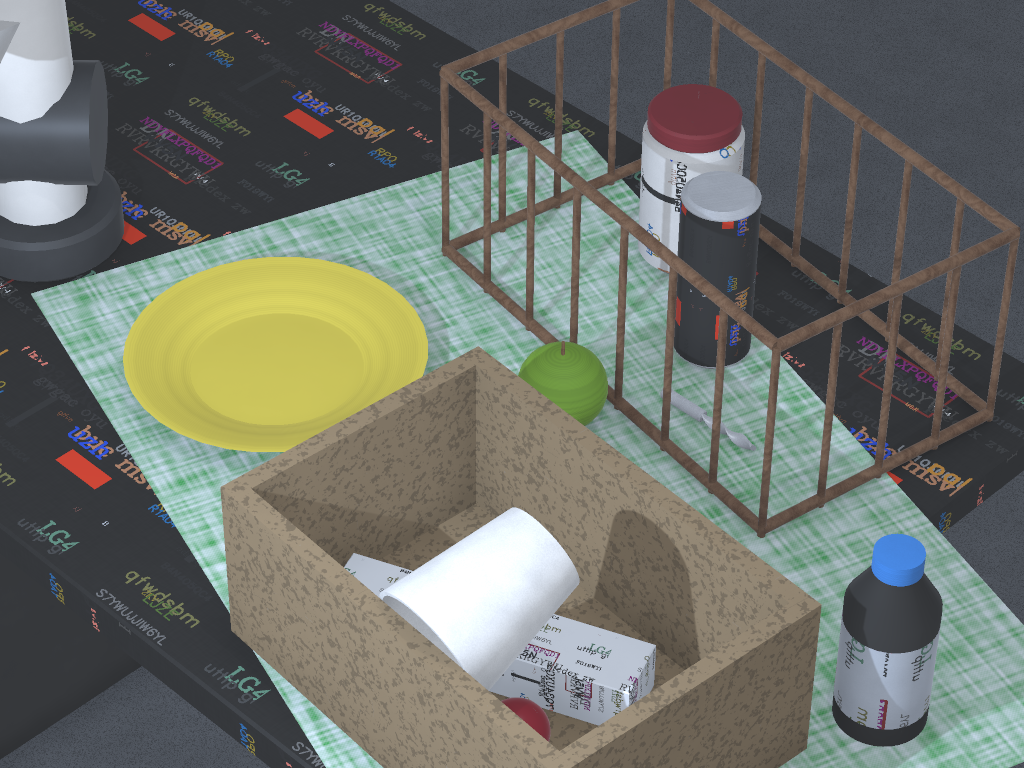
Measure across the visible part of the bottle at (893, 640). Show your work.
Real size ≈ 5.6 cm
Opposite edges: (840, 634), (937, 645)
Apparent size = sqrt((937 - 840)^2 + (645 - 634)^2) = 98 px
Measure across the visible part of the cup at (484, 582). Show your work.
Real size ≈ 6.9 cm
Opposite edges: (447, 550), (540, 629)
Apparent size = sqrt((540 - 447)^2 + (629 - 550)^2) = 122 px
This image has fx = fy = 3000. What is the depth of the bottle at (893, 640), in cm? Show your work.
Depth = focal length * real size / apparent size = 3000 * 5.6 / 98 = 171.4 cm
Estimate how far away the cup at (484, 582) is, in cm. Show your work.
Depth = focal length * real size / apparent size = 3000 * 6.9 / 122 = 169.7 cm
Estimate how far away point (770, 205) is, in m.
3.75
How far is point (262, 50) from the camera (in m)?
2.33
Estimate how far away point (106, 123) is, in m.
2.12
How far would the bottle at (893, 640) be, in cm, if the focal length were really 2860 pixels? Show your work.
Depth = focal length * real size / apparent size = 2860 * 5.6 / 98 = 163.4 cm
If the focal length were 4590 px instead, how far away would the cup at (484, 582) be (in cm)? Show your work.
Depth = focal length * real size / apparent size = 4590 * 6.9 / 122 = 259.6 cm
